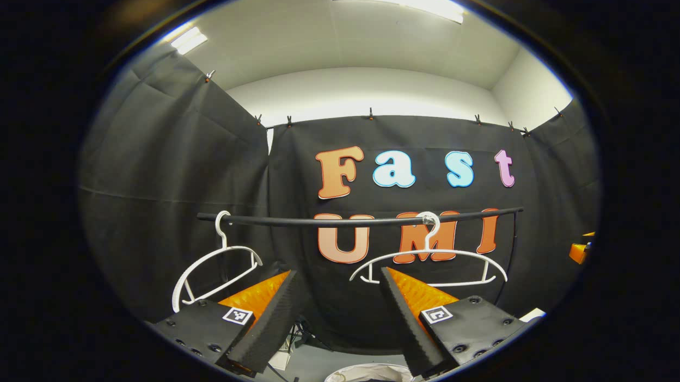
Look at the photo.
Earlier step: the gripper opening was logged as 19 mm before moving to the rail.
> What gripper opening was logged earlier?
The gripper opening was logged as 19 mm.
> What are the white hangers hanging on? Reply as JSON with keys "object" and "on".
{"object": "white hangers", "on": "black rail"}
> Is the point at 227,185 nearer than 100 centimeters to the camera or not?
Yes.
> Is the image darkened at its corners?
Yes, the corners are black around a rounded fisheye view.
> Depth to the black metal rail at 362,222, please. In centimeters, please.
Around 32.4 centimeters.
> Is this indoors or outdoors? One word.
Indoors
